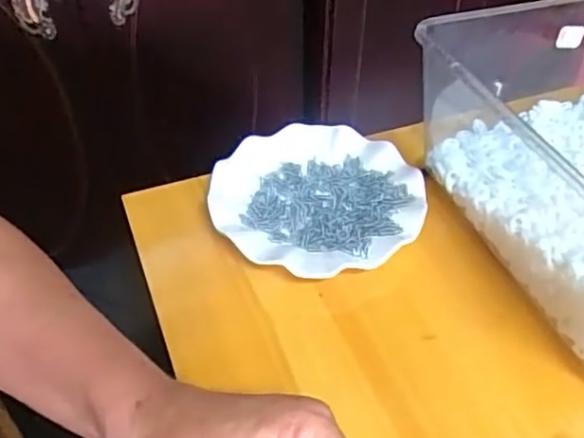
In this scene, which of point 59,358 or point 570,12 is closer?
point 59,358

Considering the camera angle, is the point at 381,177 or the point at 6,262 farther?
the point at 381,177

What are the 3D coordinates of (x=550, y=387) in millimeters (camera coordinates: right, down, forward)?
(177, 115, 412)

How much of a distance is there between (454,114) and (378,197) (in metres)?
0.17

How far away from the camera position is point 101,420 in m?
0.29

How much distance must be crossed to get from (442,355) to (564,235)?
0.411ft

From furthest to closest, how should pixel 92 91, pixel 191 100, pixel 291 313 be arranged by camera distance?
pixel 191 100
pixel 92 91
pixel 291 313

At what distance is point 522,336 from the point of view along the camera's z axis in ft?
1.44

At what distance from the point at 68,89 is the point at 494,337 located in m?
0.64

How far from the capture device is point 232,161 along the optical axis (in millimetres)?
549

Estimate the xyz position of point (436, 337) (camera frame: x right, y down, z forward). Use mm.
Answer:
(105, 86, 436)

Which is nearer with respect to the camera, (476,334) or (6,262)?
(6,262)

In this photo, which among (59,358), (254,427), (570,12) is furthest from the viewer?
(570,12)

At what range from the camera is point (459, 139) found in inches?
21.74

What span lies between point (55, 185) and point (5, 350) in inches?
22.69

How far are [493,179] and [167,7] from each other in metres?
0.54

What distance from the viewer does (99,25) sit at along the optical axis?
0.80 meters

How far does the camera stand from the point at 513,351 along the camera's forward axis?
1.413 ft

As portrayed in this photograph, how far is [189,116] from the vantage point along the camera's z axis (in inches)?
36.50

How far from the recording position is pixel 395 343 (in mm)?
431

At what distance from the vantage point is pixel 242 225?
50.7cm

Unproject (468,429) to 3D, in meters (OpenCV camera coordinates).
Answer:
(0.114, 0.136, 0.388)

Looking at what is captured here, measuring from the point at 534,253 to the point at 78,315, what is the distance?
30.5 centimetres
